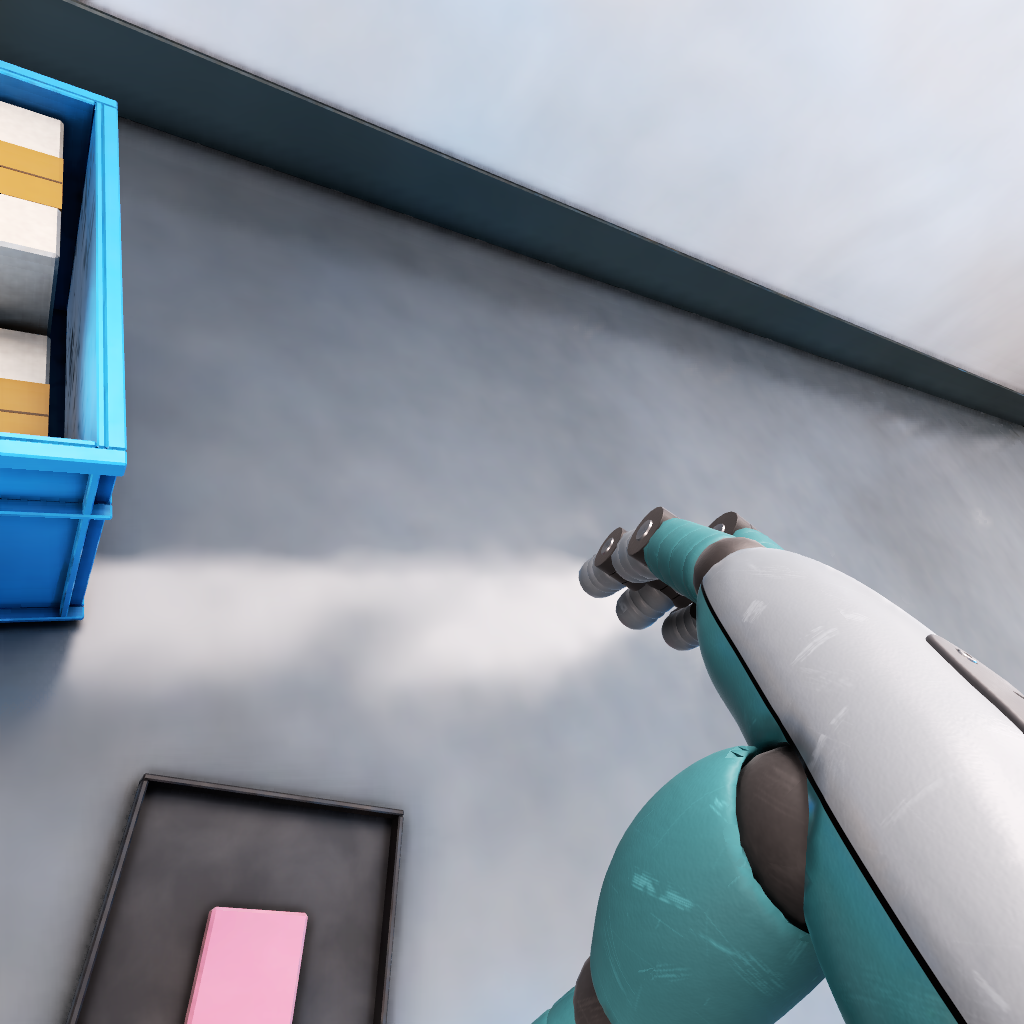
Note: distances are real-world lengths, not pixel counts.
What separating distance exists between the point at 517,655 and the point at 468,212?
25.55 inches

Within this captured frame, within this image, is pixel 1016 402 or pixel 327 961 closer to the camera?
pixel 327 961

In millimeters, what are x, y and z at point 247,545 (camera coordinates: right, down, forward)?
(-220, 28, 578)

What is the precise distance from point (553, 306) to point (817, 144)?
472mm

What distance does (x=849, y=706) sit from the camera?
0.09 m

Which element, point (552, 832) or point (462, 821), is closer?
point (462, 821)

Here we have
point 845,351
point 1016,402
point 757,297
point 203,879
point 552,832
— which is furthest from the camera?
point 1016,402

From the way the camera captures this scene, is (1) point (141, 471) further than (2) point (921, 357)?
No

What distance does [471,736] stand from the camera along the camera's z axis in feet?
1.97

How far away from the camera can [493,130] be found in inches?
35.29

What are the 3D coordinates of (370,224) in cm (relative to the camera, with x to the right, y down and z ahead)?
(-18.5, -37.5, 90.8)

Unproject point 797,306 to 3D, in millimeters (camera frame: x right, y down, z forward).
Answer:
(572, -412, 1393)

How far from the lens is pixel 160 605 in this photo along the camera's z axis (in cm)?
51.5

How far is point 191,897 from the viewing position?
0.43m

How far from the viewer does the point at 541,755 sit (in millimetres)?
627

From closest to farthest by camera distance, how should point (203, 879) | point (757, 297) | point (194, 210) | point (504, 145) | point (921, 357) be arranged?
point (203, 879)
point (194, 210)
point (504, 145)
point (757, 297)
point (921, 357)

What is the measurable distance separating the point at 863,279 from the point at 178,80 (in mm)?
1238

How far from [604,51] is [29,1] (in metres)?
0.60

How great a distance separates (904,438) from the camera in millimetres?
1612

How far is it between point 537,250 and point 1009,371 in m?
1.60

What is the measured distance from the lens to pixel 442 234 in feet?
3.25

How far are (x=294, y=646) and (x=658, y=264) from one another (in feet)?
3.02

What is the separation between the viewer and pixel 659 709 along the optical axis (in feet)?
2.42
